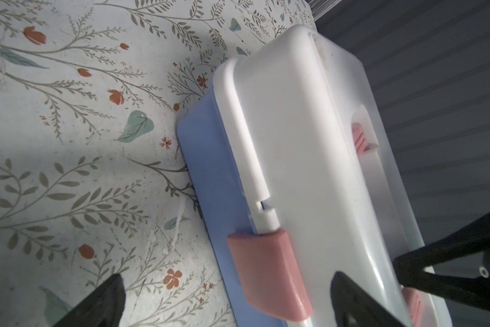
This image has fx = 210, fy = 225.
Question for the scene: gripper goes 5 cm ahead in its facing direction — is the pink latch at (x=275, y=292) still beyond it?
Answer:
No
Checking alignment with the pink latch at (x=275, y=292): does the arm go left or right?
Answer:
Right
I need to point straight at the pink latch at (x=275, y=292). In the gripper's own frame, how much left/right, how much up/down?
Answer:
3.1 cm to the right; 3.6 cm down
